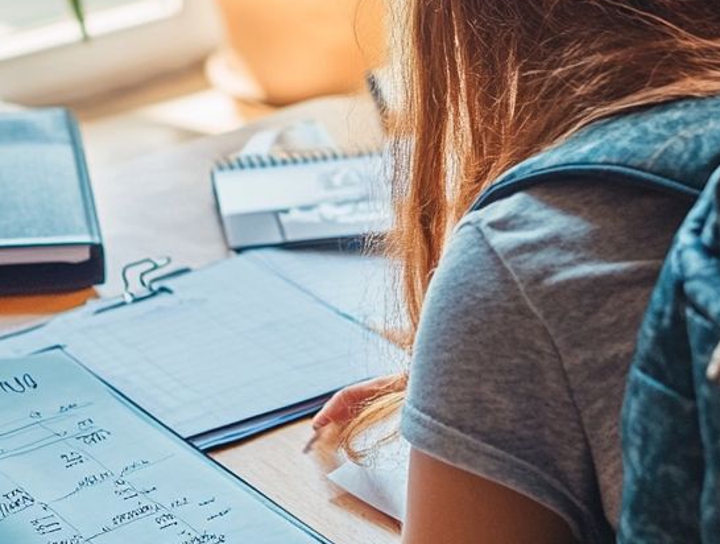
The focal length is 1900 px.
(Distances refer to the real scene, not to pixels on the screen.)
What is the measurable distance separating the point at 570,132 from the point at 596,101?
0.02 m

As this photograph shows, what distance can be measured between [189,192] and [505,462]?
2.11ft

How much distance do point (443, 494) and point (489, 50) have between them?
232 mm

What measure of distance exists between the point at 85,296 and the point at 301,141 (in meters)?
0.30

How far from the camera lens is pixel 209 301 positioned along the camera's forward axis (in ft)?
4.04

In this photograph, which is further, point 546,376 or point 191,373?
point 191,373

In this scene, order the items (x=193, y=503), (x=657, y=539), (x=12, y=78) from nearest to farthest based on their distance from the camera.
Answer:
(x=657, y=539) < (x=193, y=503) < (x=12, y=78)

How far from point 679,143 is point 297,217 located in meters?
0.57

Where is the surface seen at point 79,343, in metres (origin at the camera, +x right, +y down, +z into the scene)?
(-0.17, 0.04, 1.17)

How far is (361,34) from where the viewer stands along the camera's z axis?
6.17 ft

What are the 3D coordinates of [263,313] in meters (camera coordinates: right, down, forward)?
(-0.06, 0.03, 1.22)

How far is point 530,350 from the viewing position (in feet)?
2.65

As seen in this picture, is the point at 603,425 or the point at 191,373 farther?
the point at 191,373

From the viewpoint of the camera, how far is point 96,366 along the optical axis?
1143mm

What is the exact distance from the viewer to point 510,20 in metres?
0.91

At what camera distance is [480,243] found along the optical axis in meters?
0.81

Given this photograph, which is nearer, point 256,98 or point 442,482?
point 442,482

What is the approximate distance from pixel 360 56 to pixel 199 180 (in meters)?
0.52

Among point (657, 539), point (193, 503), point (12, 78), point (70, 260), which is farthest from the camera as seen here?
point (12, 78)

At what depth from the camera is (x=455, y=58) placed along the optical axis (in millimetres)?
949

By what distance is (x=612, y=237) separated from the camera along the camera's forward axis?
31.4 inches

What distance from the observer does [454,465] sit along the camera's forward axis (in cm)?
81

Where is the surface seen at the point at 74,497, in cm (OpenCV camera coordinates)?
(-15, 12, 100)
